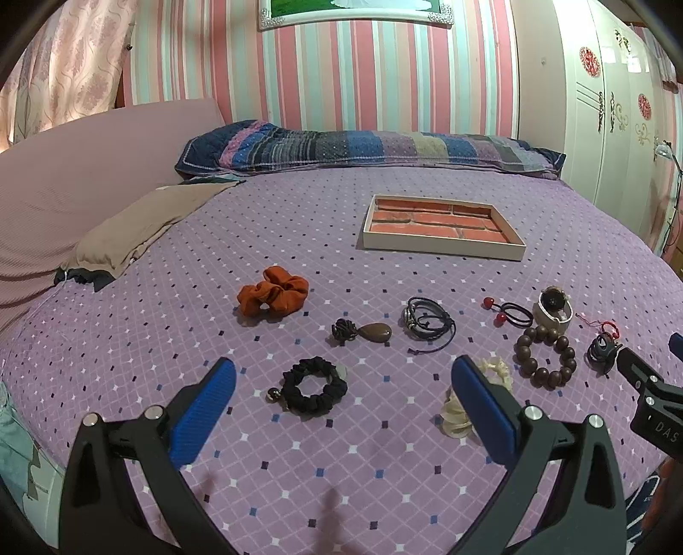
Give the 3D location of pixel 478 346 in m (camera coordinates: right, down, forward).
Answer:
(0.166, 0.080, 0.281)

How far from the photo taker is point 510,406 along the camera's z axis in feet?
0.221

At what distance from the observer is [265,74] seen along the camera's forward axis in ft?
4.565

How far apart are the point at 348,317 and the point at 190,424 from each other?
0.917 feet

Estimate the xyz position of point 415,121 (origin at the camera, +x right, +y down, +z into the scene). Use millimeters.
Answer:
(519, -1115, 1551)

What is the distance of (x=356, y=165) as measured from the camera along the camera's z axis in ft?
3.753

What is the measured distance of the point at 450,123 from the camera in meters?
1.524

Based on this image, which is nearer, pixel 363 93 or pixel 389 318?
pixel 389 318

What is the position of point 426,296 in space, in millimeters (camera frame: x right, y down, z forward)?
(123, 24, 366)

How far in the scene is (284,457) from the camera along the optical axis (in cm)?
19.7

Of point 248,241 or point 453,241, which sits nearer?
point 453,241

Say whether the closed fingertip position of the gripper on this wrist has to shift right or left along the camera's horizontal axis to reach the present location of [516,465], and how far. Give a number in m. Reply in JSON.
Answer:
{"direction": "right", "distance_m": 0.045}

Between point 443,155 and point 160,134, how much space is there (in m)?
1.472

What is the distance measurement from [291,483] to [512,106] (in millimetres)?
2317

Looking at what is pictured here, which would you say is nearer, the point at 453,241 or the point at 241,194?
the point at 453,241

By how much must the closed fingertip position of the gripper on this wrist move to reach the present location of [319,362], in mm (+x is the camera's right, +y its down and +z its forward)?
(-22, 50, 133)

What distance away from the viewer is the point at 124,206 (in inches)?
31.93

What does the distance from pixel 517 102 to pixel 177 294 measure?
2.313m

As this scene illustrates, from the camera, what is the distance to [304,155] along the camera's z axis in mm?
1159

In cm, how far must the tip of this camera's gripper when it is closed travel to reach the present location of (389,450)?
14.4

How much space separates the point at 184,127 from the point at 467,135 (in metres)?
1.745

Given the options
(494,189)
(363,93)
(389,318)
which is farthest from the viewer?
(363,93)

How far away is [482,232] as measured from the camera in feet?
1.769

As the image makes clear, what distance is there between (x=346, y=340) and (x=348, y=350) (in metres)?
0.016

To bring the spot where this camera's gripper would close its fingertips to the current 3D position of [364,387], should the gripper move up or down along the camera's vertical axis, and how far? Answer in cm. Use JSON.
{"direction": "down", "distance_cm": 7.5}

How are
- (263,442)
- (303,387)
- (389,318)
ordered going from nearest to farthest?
(263,442), (303,387), (389,318)

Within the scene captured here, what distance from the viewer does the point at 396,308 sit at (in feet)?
1.147
